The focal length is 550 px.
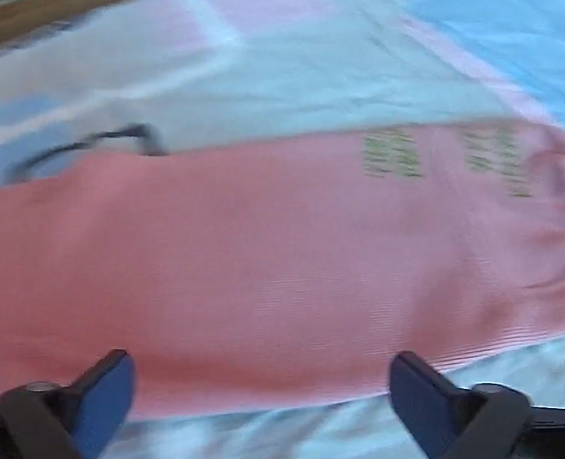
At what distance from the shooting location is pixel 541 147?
0.313 metres

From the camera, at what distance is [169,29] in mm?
489

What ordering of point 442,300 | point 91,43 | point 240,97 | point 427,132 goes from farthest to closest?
point 91,43 > point 240,97 > point 427,132 > point 442,300

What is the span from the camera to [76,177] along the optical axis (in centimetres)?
34.1

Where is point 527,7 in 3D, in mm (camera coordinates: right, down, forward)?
(232, -207, 453)

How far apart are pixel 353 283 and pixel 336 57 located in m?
0.220

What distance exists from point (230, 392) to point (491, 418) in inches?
6.50

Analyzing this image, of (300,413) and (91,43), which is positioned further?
(91,43)

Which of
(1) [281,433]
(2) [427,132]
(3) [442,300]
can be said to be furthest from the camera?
(2) [427,132]

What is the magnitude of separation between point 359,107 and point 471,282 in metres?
0.159

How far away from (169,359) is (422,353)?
0.375 feet

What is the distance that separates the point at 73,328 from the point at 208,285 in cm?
7.2

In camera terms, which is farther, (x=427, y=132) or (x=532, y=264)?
(x=427, y=132)

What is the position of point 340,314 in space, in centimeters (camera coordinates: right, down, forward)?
(2.7, 4.0, 25.7)

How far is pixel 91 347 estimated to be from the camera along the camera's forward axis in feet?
0.825

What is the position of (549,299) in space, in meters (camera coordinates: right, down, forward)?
(0.130, 0.034, 0.246)

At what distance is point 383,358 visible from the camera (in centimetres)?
23.8

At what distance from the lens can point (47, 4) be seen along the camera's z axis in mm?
1664

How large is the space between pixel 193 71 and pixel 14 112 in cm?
15.7

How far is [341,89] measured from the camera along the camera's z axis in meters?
0.386

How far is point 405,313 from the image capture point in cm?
25.2

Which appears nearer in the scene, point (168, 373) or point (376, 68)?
point (168, 373)

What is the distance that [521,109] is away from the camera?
1.148ft
